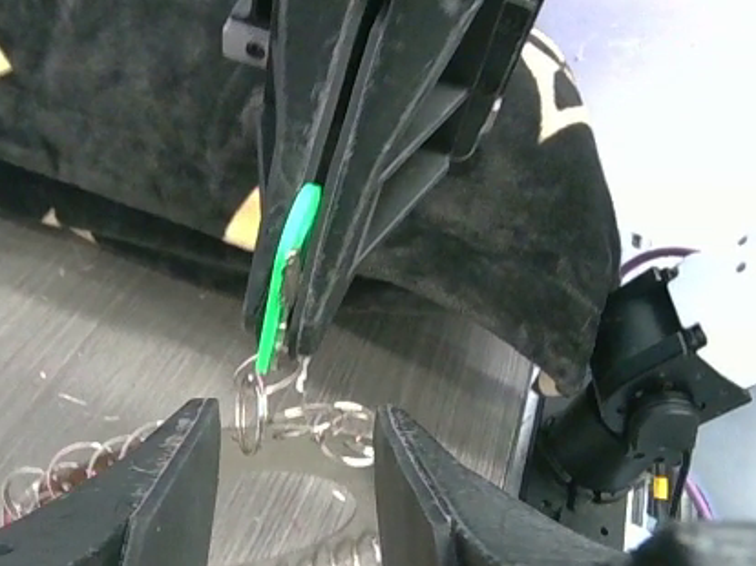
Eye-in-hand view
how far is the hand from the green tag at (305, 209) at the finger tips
About 43 mm.

